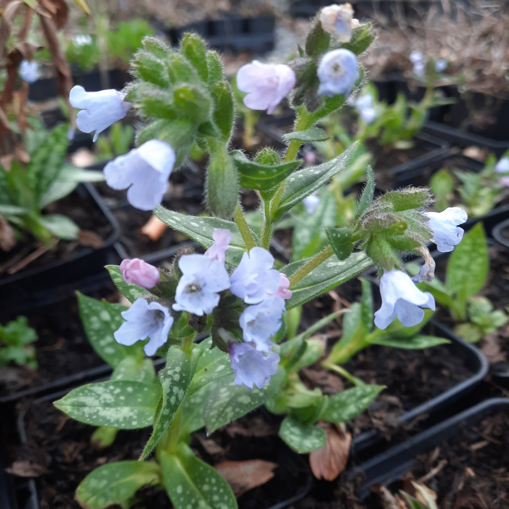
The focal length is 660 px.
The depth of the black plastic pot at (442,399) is 33 cm.
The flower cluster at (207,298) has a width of 5 cm.
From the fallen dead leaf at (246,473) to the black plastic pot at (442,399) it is 11 cm.
